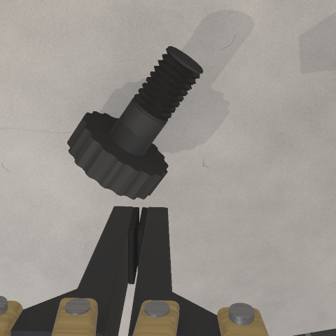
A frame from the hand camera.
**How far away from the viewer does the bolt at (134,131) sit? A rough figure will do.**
approx. 18 centimetres

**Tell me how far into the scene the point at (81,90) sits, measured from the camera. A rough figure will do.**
approx. 20 centimetres

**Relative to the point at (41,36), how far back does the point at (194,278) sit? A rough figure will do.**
approx. 7 centimetres

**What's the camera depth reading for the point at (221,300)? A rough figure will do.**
approx. 27 centimetres

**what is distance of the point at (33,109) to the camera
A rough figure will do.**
approx. 20 centimetres

